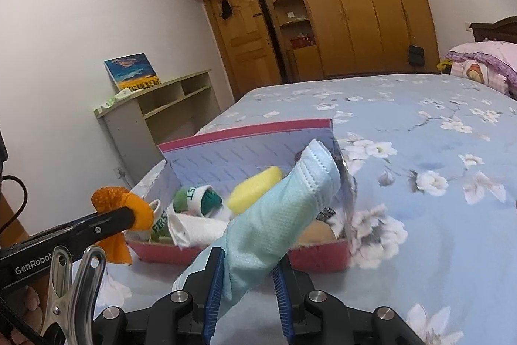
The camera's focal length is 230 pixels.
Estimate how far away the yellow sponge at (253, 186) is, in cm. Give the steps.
Physical size ≈ 8.2 cm
Opposite edges: (229, 208), (277, 167)
Size in pixels = sqrt((277 - 229)^2 + (208 - 167)^2) = 63 px
Distance from the camera = focal length * physical size / size in pixels = 230 * 8.2 / 63 = 29.9 cm
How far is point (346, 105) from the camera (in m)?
0.624
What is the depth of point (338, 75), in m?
2.340
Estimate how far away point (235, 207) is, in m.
0.288
